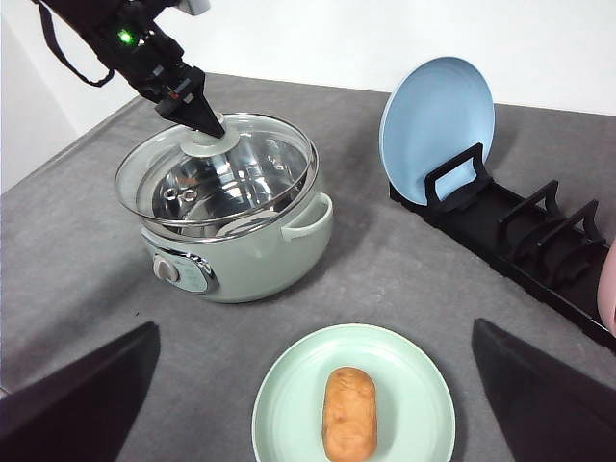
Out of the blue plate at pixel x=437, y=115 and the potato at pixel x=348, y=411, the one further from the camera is the blue plate.
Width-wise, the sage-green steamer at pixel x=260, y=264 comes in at 8.7in.
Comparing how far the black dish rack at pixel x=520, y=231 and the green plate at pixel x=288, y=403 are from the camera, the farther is the black dish rack.
